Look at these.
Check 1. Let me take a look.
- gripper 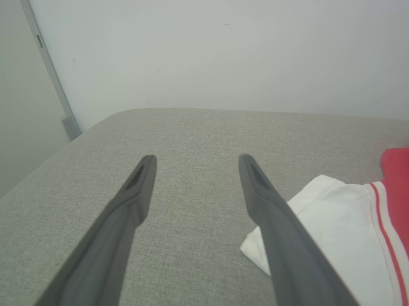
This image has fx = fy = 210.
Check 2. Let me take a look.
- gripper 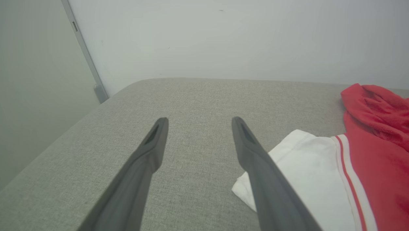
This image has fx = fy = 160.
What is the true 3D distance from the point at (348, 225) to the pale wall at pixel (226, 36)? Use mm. 574 millimeters
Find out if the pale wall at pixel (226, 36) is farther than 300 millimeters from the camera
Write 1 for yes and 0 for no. 1
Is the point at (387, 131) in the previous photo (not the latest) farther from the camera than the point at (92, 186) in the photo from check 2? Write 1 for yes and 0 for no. 1
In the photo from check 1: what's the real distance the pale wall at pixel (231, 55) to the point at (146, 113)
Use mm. 292 millimeters
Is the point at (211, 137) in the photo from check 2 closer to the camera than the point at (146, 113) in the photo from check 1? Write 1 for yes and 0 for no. 1
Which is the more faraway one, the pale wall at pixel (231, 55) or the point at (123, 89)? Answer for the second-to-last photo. The point at (123, 89)
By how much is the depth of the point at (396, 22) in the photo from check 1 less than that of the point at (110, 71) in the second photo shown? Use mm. 315 millimeters
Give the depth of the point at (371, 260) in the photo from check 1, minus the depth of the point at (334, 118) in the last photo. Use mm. -94 millimeters
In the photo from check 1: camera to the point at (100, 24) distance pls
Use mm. 601 millimeters
